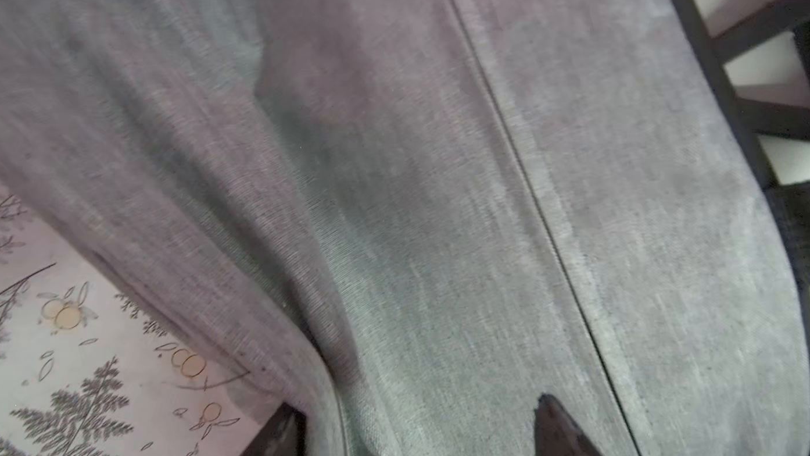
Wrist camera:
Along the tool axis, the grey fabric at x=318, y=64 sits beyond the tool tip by 68 millimetres.
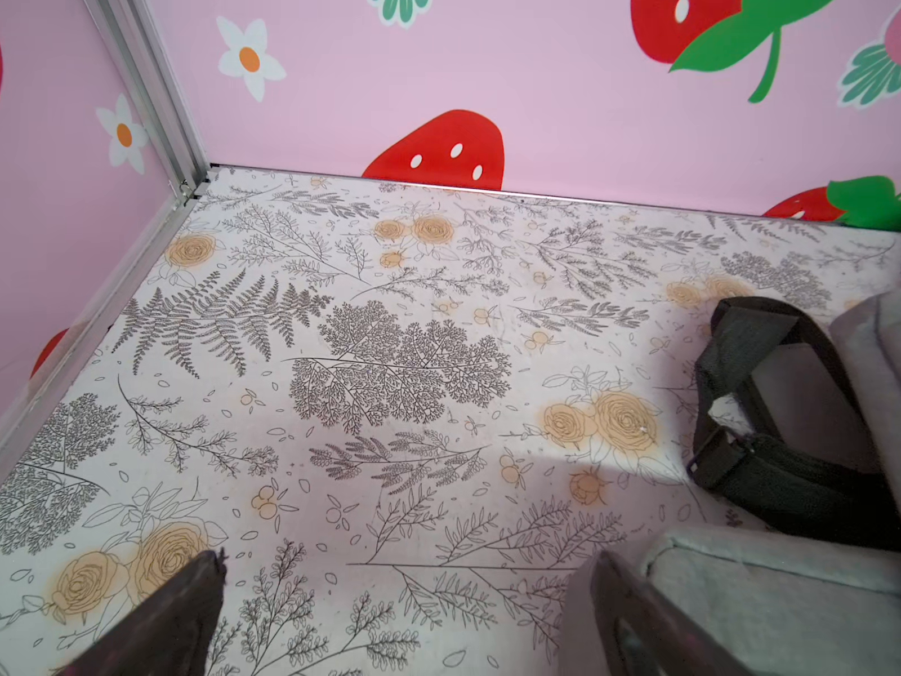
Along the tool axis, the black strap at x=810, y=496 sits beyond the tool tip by 74 millimetres.
